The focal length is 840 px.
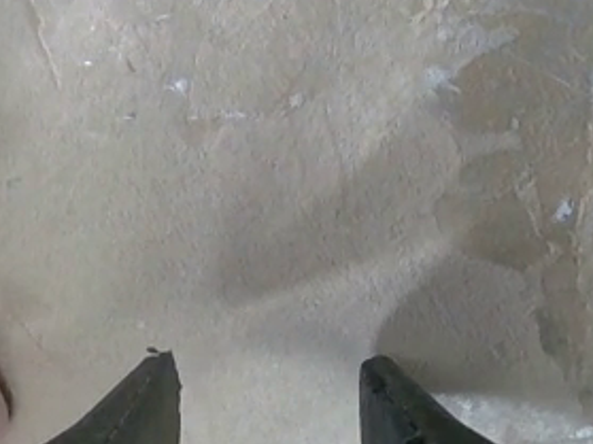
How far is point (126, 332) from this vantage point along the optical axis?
174 millimetres

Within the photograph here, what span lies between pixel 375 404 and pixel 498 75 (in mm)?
55

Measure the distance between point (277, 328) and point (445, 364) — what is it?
0.106ft

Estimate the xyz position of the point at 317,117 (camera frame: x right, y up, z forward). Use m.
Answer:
(0.003, 0.017, 0.136)

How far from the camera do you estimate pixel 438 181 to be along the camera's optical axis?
131mm

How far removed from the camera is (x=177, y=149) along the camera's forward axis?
0.150 m

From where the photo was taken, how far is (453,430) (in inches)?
4.21

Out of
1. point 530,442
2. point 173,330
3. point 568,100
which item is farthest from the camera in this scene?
point 173,330

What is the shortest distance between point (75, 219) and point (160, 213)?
0.070 ft

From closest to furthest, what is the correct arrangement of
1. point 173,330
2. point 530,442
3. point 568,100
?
1. point 568,100
2. point 530,442
3. point 173,330

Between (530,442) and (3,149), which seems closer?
(530,442)

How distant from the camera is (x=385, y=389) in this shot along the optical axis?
12.7 cm

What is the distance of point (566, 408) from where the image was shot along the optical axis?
13.7 cm

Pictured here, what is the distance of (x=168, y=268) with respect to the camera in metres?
0.162

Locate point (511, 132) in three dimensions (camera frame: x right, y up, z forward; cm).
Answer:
(3.1, 1.3, 12.4)

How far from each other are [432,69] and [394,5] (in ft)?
0.035

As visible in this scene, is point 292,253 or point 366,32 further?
point 292,253

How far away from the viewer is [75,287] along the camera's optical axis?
0.573 ft

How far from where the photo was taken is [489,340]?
0.138 metres

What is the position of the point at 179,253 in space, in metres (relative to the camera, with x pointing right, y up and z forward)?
(-0.022, -0.006, 0.159)

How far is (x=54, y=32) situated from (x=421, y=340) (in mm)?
86

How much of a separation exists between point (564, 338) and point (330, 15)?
6.2 centimetres
